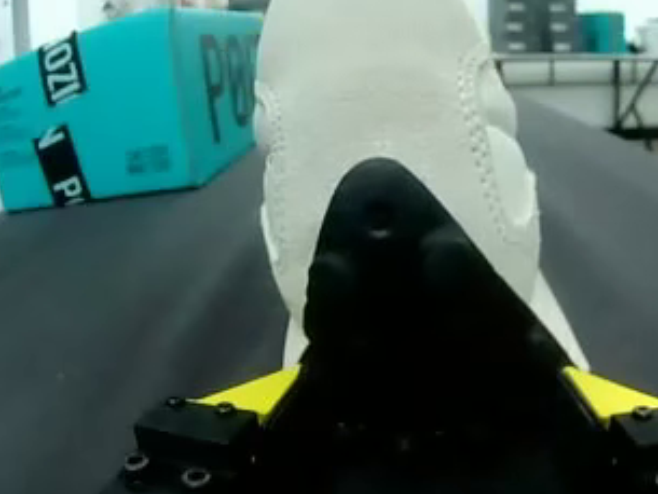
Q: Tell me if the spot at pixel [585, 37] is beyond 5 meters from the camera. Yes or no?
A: No.
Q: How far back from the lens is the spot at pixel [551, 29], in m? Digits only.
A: 2.279
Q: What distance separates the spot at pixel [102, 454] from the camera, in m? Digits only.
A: 0.125
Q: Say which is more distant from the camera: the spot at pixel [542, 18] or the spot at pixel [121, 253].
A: spot at pixel [542, 18]
